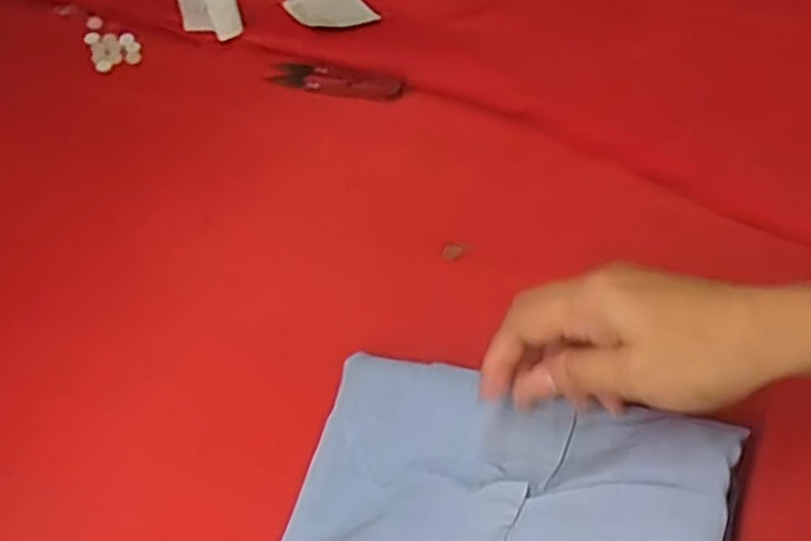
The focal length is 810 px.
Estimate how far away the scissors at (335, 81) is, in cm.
58.0
